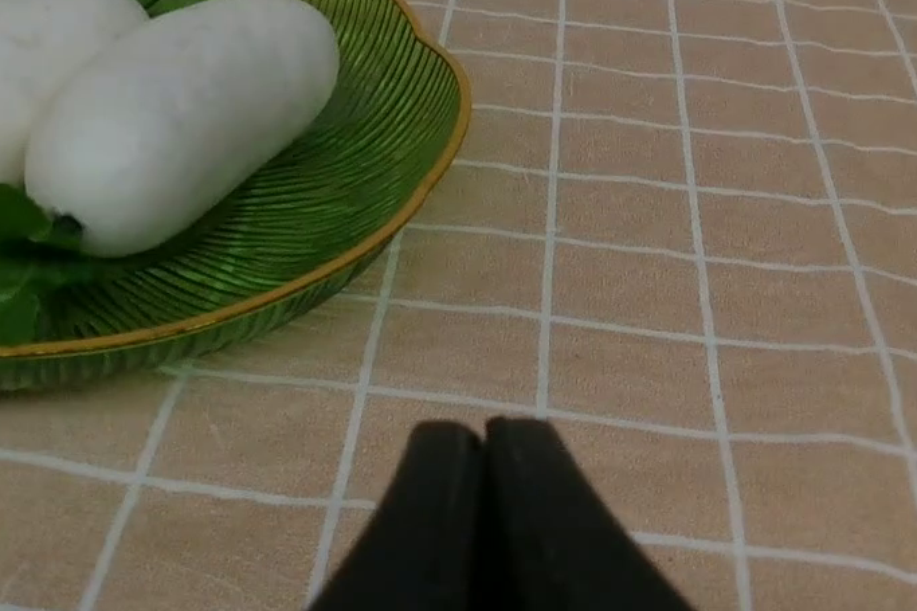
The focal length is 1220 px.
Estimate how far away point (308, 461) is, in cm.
28.7
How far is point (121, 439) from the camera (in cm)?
28.9
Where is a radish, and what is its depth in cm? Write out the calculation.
Pixel: (206, 87)
Opposite edges: (121, 36), (240, 183)
Apparent span = sqrt((240 - 121)^2 + (183 - 36)^2) = 189 px
Real span: about 5.2 cm
Depth = focal length * real span / apparent span = 1220 * 5.2 / 189 = 33.6 cm
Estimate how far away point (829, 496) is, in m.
0.292
